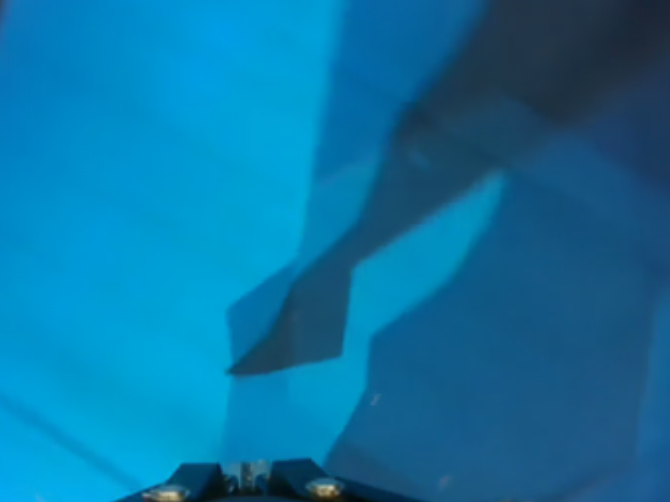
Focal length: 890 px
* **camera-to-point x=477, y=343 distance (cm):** 41
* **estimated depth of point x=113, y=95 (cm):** 40
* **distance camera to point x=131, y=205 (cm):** 40
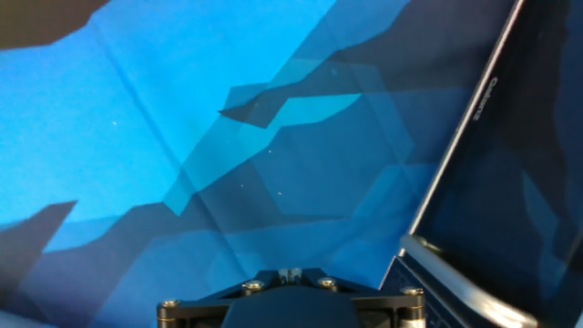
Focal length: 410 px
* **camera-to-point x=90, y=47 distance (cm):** 41
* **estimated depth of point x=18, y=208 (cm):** 43
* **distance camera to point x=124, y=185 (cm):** 43
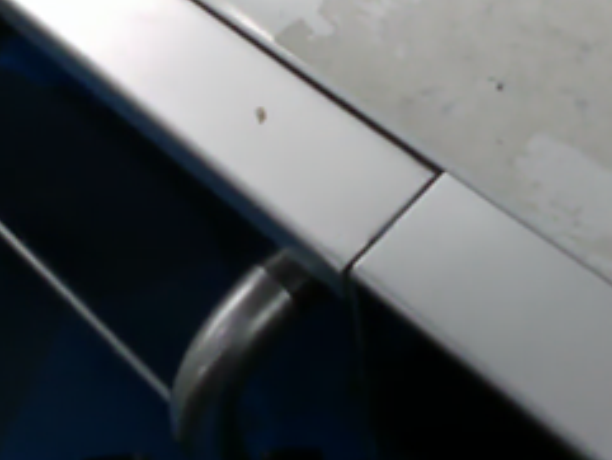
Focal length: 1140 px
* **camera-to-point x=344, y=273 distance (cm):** 19
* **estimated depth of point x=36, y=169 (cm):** 35
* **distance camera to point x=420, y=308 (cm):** 19
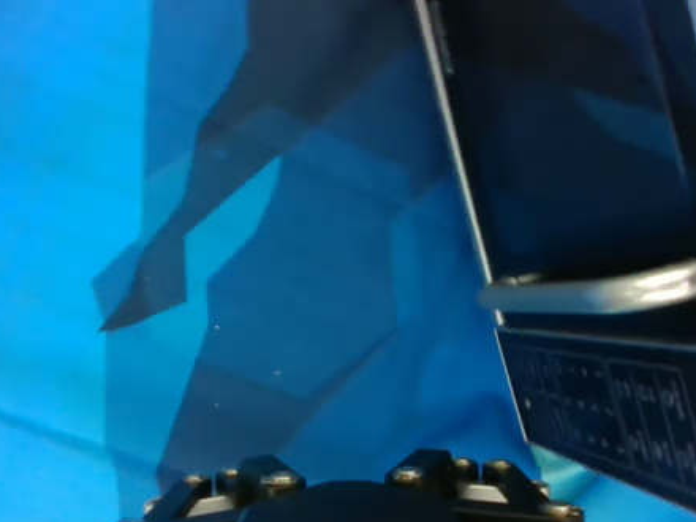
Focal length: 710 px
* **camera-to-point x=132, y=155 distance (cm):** 44
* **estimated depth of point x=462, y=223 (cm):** 48
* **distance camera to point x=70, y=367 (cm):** 43
